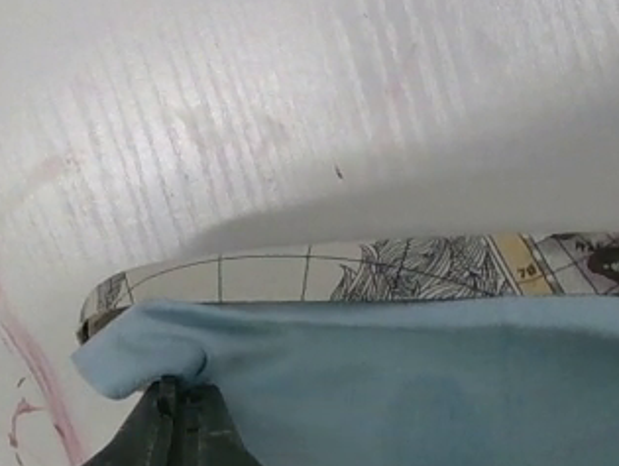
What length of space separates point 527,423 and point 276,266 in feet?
0.20

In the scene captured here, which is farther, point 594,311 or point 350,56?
point 350,56

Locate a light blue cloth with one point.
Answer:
[431,413]

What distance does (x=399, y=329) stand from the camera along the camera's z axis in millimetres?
155

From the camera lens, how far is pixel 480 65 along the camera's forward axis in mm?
177

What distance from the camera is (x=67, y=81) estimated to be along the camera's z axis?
185 mm

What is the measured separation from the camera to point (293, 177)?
18.5cm

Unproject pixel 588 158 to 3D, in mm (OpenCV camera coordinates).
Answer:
(61, -16, 179)

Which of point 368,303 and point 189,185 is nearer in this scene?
point 368,303

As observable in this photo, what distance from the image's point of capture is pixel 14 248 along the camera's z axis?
0.635 ft

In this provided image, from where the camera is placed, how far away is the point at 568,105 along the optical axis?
0.18 metres

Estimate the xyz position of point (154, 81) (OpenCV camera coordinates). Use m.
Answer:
(-0.037, -0.036, 0.183)

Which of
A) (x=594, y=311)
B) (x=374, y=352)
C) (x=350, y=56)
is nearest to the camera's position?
(x=594, y=311)

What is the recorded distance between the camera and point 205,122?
184 millimetres

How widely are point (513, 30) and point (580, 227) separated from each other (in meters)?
0.05

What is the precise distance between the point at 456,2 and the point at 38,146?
0.10 meters

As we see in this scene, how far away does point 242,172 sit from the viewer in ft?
0.61

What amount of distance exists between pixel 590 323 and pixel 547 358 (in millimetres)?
17
